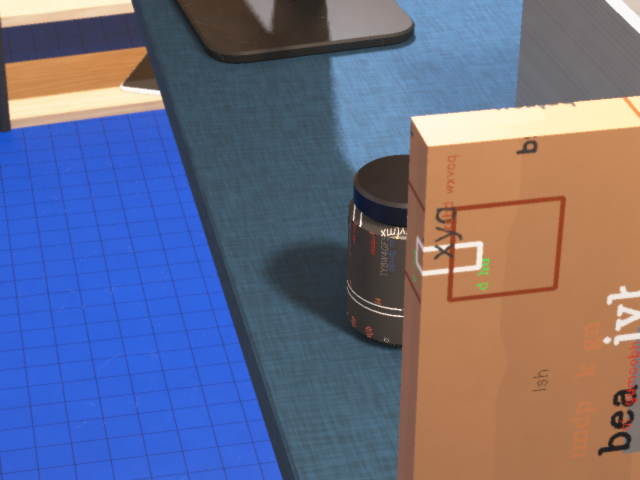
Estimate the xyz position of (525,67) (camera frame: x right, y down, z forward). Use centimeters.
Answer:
(13.6, -11.4, 114.7)

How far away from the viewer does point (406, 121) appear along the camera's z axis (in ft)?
4.092

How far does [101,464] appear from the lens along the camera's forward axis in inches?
76.38

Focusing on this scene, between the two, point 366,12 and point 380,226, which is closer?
point 380,226

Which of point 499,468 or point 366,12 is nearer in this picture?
point 499,468

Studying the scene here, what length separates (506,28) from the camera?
1.391 meters

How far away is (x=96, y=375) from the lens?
208.8 cm

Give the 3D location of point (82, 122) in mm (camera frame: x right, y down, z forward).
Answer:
(-365, -180, 2667)

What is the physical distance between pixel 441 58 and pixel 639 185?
0.803m

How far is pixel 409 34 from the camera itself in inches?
53.74

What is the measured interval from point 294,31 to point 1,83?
4.330 feet

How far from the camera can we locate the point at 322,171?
1.181 m

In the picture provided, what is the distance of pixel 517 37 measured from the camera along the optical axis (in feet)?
4.514

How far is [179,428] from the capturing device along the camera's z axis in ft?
6.557

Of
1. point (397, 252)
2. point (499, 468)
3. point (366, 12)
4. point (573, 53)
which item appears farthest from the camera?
point (366, 12)

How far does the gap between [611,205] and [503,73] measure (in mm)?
779

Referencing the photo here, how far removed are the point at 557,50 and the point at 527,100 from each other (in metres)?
0.069

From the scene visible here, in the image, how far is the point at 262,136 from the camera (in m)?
1.225

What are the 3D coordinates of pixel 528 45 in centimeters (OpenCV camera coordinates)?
(13.6, -12.7, 113.6)

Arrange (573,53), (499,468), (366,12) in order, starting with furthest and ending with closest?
(366,12), (573,53), (499,468)

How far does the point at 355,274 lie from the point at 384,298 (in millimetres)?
23

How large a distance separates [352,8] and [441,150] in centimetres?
88.7

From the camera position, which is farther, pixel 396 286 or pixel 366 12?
pixel 366 12
